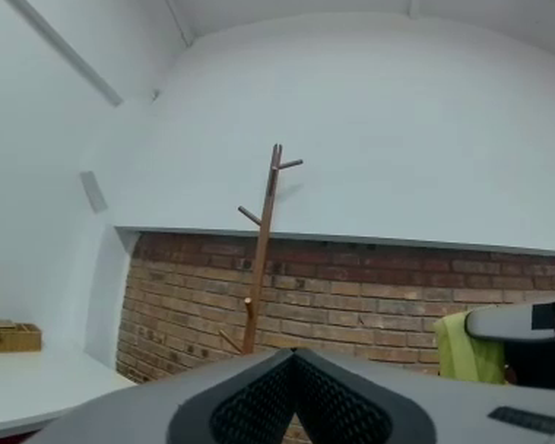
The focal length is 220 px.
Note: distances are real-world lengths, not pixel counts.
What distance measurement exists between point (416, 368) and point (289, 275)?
0.61 metres

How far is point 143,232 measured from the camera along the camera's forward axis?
1177 millimetres

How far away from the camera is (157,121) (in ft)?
4.11

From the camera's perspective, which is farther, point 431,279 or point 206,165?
point 206,165

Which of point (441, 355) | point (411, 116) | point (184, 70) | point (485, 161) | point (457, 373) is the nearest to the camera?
point (457, 373)

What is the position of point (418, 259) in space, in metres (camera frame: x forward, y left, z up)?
(0.748, -0.546, -0.139)

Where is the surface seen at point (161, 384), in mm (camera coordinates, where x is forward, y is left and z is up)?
(64, 44, -58)

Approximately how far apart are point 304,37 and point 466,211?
1383mm

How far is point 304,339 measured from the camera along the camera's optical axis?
0.76m

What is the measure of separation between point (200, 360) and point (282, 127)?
3.552ft

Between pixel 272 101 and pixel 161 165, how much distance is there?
649 millimetres

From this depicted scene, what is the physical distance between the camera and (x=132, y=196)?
108.2cm

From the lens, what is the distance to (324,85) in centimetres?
97.8

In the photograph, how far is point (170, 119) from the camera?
3.996 feet

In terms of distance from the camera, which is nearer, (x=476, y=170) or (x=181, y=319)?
(x=476, y=170)

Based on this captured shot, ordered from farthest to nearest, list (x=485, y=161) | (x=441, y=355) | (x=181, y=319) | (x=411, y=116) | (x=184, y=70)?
(x=184, y=70)
(x=181, y=319)
(x=411, y=116)
(x=485, y=161)
(x=441, y=355)

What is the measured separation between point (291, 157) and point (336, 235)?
371mm

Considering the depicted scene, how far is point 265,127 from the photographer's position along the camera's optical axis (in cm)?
97.0

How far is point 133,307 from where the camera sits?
1027 millimetres

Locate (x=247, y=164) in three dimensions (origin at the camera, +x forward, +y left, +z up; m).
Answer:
(0.921, 0.127, 0.244)

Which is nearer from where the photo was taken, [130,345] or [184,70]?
[130,345]

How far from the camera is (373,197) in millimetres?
724

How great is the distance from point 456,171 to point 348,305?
65.5 cm
